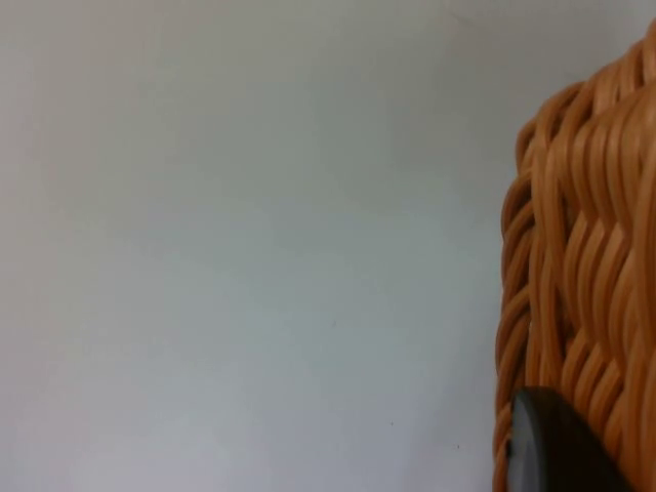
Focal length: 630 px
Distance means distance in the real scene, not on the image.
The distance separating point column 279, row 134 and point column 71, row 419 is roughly 0.18 m.
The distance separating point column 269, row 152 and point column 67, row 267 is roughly 0.11 m.
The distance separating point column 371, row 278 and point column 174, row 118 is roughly 0.14 m.
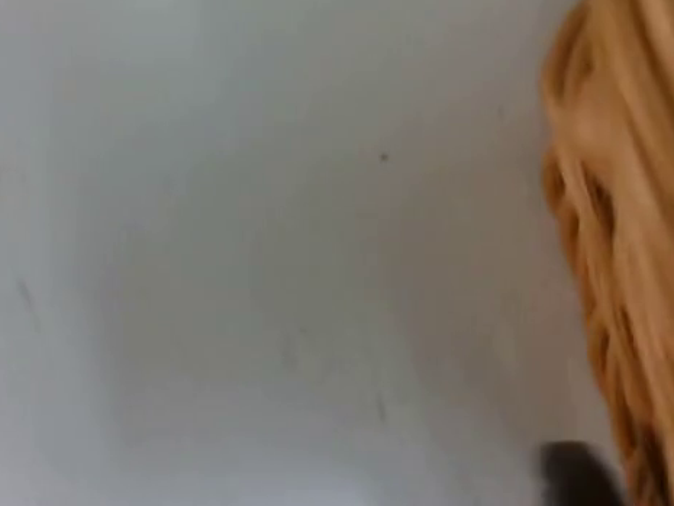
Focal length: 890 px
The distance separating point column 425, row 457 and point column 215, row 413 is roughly 0.03 m.
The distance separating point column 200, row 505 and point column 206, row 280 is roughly 0.03 m.
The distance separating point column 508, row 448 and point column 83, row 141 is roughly 0.08 m.
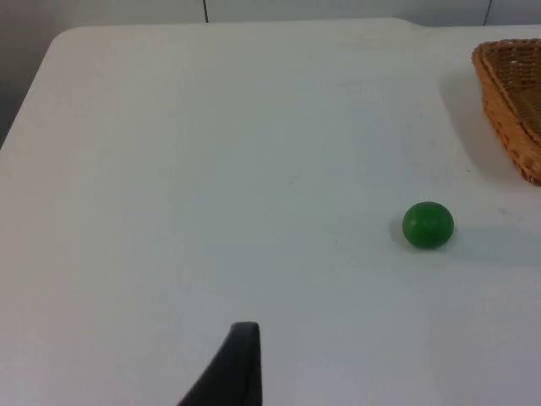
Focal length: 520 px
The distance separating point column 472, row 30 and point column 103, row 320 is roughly 0.62 m.
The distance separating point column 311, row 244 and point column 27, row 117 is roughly 0.38 m.
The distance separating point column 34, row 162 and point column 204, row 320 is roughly 0.28 m.
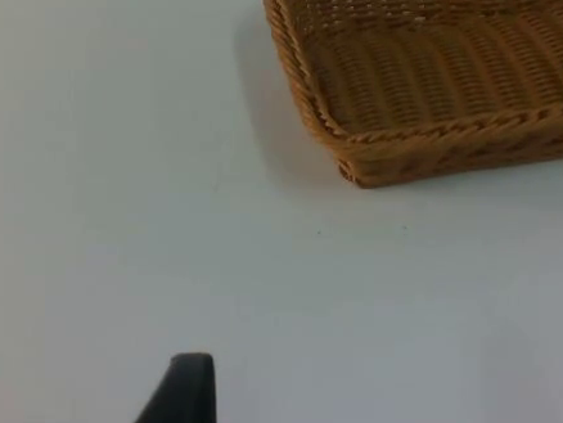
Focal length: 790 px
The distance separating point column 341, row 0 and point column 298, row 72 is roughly 0.12 m.
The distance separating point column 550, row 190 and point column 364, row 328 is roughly 0.16 m.
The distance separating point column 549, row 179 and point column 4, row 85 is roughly 0.40 m.
